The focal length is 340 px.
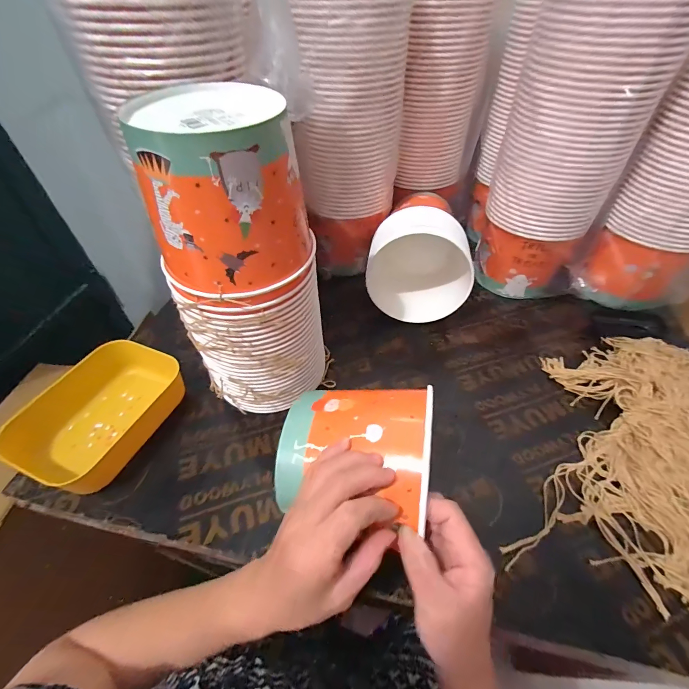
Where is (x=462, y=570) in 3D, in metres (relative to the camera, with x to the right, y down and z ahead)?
(0.087, 0.167, 0.251)

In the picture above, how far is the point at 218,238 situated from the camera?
0.289 metres

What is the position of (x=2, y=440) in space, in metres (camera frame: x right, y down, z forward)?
(-0.494, 0.139, 0.492)

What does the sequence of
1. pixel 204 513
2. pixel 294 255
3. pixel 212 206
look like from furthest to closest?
pixel 204 513 > pixel 294 255 > pixel 212 206

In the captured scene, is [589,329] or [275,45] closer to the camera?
[275,45]

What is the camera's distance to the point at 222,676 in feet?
0.833

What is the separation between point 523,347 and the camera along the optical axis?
559mm

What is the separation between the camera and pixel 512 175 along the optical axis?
51.1 cm

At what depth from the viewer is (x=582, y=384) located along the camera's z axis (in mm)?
493

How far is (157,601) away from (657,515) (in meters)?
0.517

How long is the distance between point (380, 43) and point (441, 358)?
0.439 metres

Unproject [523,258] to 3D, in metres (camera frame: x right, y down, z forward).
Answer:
(0.302, -0.145, 0.576)

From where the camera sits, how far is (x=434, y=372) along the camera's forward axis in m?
0.532

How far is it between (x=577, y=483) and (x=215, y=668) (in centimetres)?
41.4

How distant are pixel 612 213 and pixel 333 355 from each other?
1.640ft

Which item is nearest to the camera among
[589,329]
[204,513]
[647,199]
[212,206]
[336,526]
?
[336,526]

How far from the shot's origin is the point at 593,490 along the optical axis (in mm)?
400

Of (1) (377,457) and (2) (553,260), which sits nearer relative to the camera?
(1) (377,457)

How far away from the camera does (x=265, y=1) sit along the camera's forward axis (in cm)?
32.9

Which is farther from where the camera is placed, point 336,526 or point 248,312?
point 248,312

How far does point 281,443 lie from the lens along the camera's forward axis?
12.50 inches

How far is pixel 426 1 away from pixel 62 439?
2.535 ft

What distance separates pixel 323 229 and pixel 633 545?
0.601m
